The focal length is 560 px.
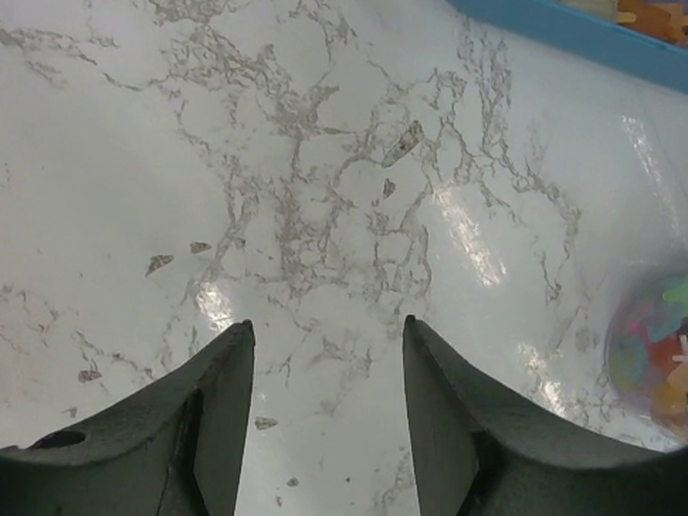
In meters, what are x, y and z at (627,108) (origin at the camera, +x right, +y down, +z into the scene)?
(0.138, -0.073, 0.273)

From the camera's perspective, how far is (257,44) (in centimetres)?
25.1

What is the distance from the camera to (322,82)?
256mm

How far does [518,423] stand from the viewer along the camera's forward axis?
0.081 m

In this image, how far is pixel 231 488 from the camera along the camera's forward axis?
11.7cm

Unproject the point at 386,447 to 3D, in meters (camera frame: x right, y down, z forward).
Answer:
(0.021, 0.094, 0.275)

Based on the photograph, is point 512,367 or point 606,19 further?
point 512,367

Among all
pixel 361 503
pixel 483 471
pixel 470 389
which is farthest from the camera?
pixel 361 503

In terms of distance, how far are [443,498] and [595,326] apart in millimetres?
216

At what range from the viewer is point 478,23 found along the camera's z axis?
261mm

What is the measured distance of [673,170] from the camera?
278 millimetres

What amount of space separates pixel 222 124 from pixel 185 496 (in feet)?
0.658

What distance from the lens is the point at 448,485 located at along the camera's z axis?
0.299 ft

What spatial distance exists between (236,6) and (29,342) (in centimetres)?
18.0

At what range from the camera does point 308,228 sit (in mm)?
261

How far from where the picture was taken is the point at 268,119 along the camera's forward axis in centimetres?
25.5

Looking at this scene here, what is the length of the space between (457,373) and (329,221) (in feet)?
0.541

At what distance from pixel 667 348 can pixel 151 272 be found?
0.235 m

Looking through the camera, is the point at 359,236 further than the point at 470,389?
Yes

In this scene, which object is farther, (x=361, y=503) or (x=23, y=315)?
(x=361, y=503)

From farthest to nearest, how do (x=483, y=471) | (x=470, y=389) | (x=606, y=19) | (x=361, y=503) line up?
(x=361, y=503) → (x=606, y=19) → (x=470, y=389) → (x=483, y=471)

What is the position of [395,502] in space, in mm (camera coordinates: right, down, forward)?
(26, 124, 278)

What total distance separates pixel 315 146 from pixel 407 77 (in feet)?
0.176
